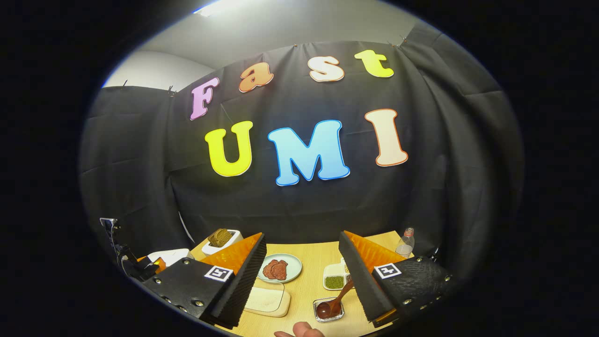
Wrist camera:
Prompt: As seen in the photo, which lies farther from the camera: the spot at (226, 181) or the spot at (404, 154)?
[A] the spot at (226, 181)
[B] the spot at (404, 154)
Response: [A]

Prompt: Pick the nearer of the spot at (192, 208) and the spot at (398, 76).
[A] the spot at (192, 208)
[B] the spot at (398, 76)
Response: [B]

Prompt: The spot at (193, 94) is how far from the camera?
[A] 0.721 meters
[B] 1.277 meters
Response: [A]

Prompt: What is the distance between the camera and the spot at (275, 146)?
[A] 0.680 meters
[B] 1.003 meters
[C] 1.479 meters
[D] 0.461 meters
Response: [A]

